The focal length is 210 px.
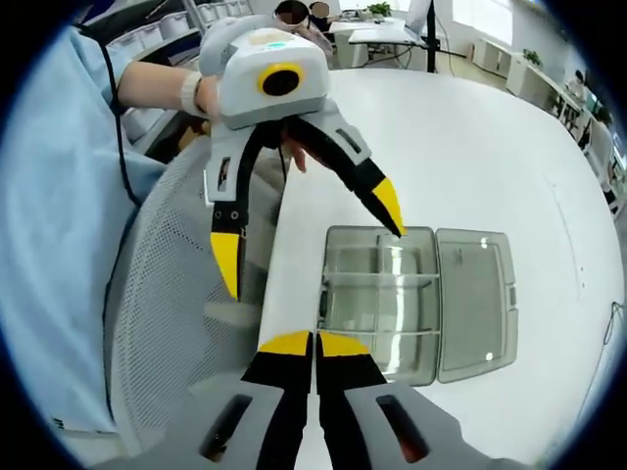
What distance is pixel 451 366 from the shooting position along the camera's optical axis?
0.472 ft

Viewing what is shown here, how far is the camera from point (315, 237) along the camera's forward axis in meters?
0.271

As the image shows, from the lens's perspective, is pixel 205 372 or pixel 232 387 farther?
pixel 205 372

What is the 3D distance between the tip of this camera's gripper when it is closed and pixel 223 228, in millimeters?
94

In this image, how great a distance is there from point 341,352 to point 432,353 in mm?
135

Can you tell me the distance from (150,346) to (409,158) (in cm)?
44.8

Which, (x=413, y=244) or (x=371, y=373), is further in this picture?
(x=413, y=244)

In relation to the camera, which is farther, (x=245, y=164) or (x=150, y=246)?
(x=150, y=246)

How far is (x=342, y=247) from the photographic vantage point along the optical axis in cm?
25.6

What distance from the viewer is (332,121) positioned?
0.484ft

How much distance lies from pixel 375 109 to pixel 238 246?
16.44 inches

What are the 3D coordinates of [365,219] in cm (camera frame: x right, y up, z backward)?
(6.8, 2.6, -26.6)

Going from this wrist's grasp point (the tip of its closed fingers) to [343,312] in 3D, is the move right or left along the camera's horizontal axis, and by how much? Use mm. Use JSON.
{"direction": "right", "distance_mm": 29}

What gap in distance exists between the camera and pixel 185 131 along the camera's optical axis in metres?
1.250

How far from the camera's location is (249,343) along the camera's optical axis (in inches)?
10.83

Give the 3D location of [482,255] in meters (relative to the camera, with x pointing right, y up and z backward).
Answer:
(0.197, -0.018, -0.184)

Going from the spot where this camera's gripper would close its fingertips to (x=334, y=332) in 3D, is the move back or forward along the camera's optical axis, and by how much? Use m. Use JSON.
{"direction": "forward", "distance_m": 0.087}

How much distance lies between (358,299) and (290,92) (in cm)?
20.9

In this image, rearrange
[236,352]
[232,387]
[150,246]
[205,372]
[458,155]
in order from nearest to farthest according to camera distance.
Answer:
[232,387] < [150,246] < [205,372] < [236,352] < [458,155]

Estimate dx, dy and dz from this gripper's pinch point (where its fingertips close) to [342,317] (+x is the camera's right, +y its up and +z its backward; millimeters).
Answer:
(27, -26, -93)

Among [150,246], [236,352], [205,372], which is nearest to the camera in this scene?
[150,246]

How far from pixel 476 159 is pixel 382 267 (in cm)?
28.1

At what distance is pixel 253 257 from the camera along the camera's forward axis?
11.64 inches

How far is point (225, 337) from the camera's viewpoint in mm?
249

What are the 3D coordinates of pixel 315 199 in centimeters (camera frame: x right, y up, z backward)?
(0.2, 5.8, -29.7)

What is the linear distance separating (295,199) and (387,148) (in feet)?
0.592

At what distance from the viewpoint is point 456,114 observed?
33.0cm
